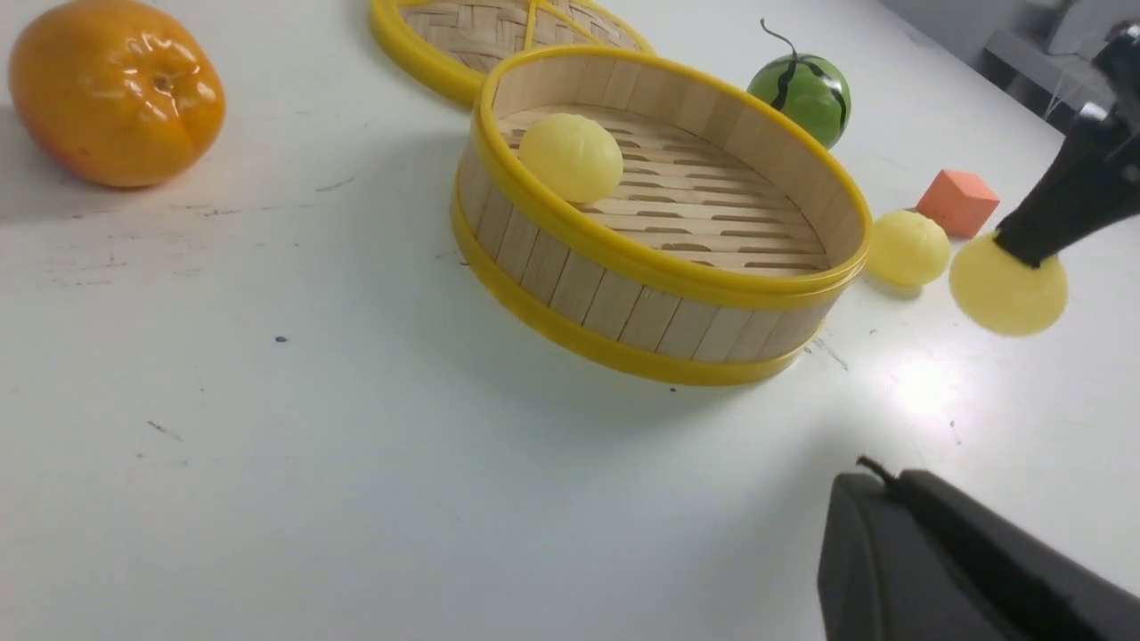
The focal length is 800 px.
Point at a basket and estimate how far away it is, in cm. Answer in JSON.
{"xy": [682, 279], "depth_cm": 34.6}
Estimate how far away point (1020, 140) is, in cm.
86.0
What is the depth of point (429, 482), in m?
0.31
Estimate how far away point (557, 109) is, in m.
0.48
